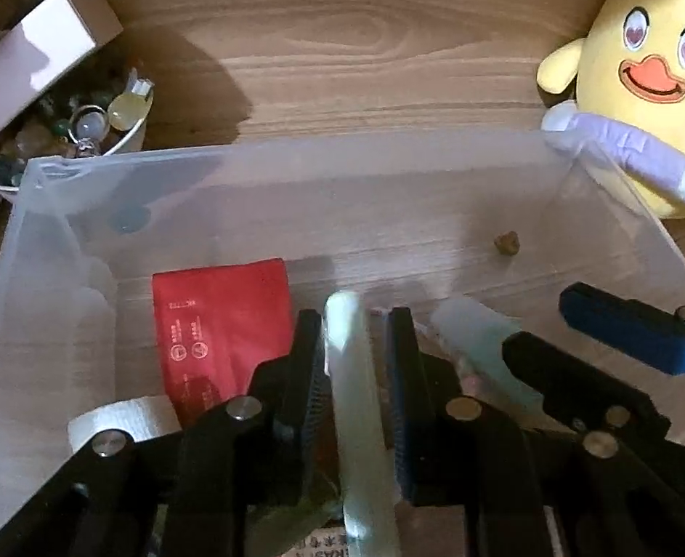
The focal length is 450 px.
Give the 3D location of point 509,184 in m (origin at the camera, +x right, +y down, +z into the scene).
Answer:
(0.084, -0.046, 0.210)

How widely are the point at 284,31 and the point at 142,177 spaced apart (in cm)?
14.9

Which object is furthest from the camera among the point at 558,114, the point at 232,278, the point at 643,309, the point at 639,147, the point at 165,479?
the point at 558,114

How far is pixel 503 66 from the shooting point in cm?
29.6

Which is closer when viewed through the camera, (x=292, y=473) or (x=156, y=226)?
(x=292, y=473)

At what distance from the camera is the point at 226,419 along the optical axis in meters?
0.081

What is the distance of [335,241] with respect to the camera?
8.40 inches

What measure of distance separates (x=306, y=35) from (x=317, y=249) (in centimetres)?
13.8

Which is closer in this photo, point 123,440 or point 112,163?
point 123,440

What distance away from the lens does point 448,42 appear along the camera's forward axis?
0.271m

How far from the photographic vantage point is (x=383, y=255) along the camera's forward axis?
0.747 feet

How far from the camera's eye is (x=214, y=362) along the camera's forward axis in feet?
0.527

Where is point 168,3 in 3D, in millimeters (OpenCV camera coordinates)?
(-102, -151, 205)

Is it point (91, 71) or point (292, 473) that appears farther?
point (91, 71)

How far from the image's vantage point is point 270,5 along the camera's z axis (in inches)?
8.78

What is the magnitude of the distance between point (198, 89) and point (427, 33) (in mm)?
156

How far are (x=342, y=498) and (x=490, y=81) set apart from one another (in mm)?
303

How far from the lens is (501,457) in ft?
0.225

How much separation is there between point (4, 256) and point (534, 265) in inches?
9.81

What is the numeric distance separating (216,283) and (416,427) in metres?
0.114

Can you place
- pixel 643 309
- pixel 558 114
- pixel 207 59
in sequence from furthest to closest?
pixel 558 114 > pixel 207 59 > pixel 643 309

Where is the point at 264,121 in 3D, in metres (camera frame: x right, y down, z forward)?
(-0.054, -0.105, 0.287)

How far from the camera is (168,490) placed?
2.87 inches
